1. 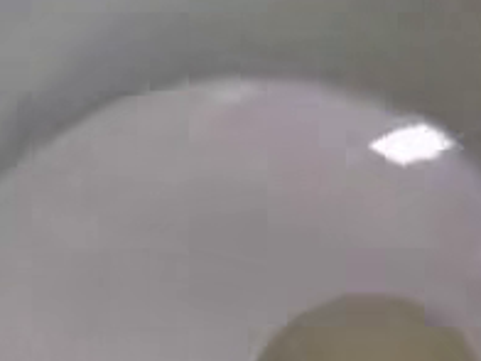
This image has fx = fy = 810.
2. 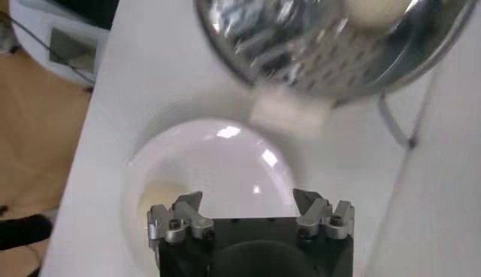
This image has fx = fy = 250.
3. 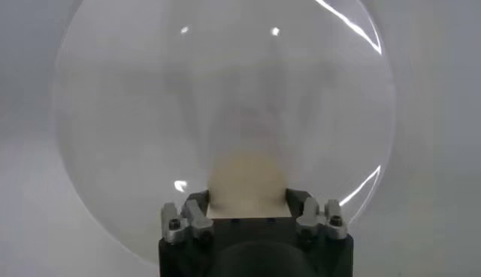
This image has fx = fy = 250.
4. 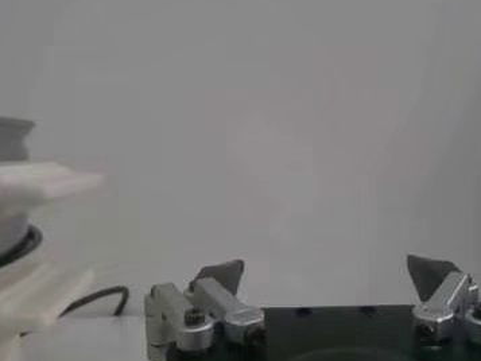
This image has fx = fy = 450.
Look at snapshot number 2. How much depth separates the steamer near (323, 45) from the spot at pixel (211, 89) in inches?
Roughly 5.4 in.
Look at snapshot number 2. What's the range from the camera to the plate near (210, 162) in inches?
I'd estimate 17.6 in.
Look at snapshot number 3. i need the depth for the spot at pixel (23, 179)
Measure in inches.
I'd say 9.2 in.
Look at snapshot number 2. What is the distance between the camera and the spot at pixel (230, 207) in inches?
That's 17.9 in.
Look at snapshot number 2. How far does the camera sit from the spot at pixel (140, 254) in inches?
It's roughly 17.1 in from the lens.
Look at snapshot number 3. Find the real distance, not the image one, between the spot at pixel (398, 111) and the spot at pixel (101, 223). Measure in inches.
Around 12.4 in, point to point.
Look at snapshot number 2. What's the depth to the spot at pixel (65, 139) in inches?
Close to 46.5 in.
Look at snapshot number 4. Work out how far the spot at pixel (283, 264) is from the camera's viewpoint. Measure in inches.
About 21.5 in.
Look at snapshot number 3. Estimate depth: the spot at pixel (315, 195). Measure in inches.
About 9.9 in.
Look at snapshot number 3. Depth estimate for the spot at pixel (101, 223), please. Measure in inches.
Somewhere near 8.7 in.
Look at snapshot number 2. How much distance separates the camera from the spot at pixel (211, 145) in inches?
Depth: 17.3 in.
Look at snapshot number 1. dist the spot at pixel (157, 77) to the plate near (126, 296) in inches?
My estimate is 4.0 in.
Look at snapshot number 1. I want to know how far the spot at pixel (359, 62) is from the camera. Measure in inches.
The depth is 15.1 in.
